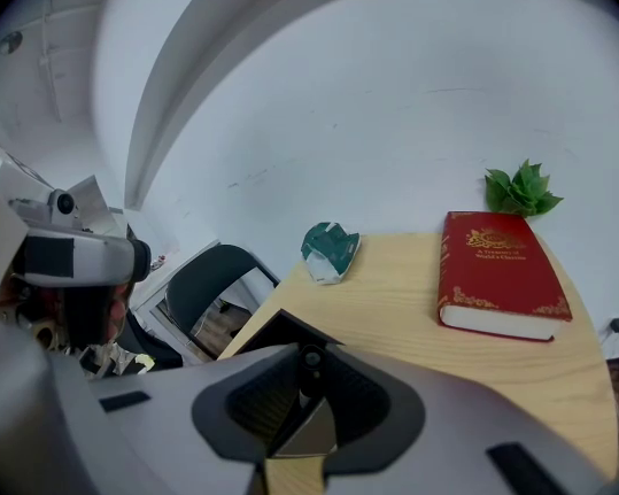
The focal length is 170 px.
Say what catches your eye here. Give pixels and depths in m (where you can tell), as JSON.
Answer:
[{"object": "dark marker", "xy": [310, 363], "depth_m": 0.096}, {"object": "holder", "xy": [277, 330], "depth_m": 0.156}, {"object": "small plant", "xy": [525, 188]}]

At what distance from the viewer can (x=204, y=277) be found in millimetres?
669

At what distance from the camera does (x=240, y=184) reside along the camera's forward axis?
63.3 centimetres

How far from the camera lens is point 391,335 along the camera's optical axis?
216mm

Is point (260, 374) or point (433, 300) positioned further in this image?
point (433, 300)

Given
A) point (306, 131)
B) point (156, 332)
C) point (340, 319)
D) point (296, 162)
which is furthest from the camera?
point (156, 332)

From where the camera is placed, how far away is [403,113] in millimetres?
288

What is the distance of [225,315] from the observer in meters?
1.55

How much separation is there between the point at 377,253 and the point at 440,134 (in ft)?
0.97

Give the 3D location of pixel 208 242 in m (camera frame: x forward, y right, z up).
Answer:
(0.954, -0.603, 0.033)

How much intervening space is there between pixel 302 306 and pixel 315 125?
42.9cm

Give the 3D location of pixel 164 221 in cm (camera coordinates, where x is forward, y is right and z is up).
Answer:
(138.2, -138.4, 27.2)

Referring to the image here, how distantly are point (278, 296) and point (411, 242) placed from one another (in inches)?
13.29

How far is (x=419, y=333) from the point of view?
0.657 ft

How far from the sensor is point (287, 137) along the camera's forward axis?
0.44m

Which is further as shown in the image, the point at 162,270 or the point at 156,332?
the point at 162,270

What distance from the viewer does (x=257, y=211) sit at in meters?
0.67

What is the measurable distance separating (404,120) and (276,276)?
80.2 cm
